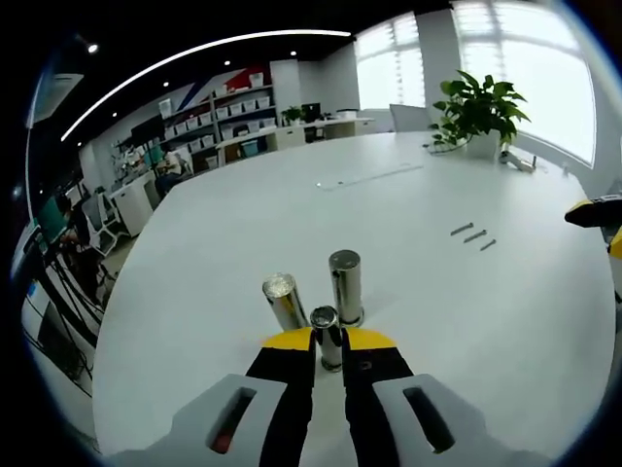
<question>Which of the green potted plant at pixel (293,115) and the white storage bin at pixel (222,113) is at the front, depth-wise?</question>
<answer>green potted plant</answer>
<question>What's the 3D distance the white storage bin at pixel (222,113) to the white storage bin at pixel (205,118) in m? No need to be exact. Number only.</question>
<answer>0.41</answer>
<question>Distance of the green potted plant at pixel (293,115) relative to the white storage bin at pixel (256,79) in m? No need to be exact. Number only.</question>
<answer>2.36</answer>
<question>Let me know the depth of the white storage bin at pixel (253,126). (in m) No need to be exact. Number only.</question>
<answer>4.14</answer>
